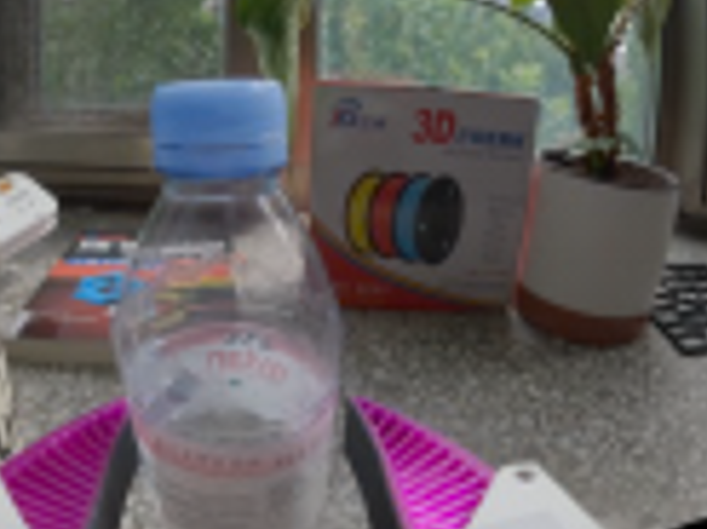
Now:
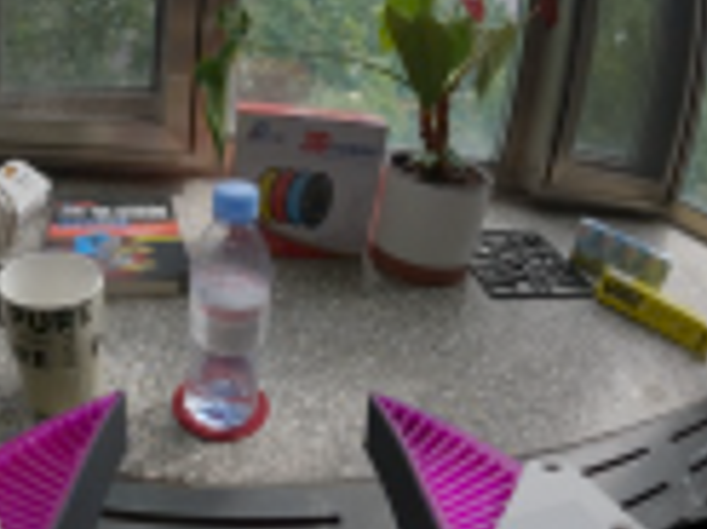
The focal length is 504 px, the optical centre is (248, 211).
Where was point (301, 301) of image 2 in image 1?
[419, 381]
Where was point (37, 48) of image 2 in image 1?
[76, 53]
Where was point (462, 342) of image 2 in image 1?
[661, 432]
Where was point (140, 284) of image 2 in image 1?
hidden
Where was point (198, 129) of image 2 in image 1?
hidden
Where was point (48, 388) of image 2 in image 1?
out of view
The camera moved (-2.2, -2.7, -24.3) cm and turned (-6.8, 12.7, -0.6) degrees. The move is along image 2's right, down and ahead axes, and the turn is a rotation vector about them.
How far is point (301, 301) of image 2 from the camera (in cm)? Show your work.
Same point in image 1: (419, 381)
Lens distortion: too large to triangulate
Depth by eye ≈ 62.3 cm
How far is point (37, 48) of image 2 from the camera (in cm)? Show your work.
Same point in image 1: (76, 53)
Lens distortion: too large to triangulate
Depth by eye ≈ 88.9 cm
